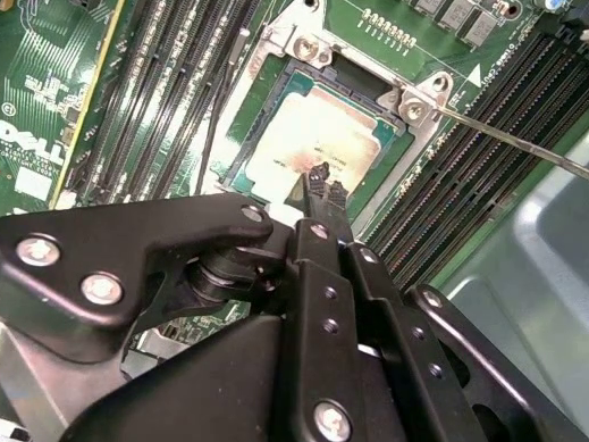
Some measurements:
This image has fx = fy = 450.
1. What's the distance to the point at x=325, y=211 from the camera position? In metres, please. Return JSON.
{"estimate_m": 0.148}
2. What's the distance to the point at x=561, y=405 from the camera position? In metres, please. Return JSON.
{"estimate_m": 0.145}
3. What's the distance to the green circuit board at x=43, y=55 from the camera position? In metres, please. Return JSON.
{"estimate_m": 0.158}
